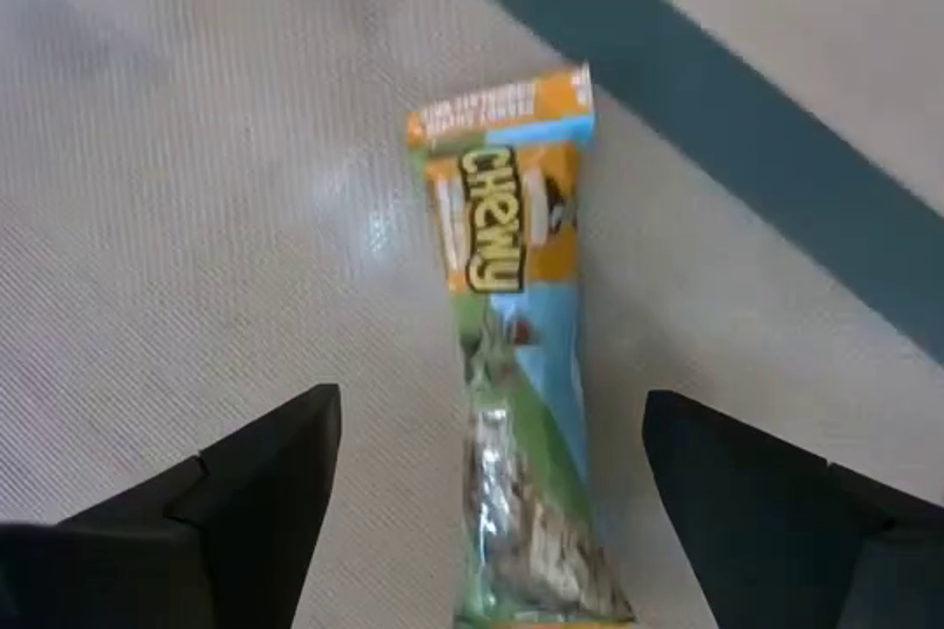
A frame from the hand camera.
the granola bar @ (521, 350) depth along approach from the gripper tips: 1.8 centimeters.
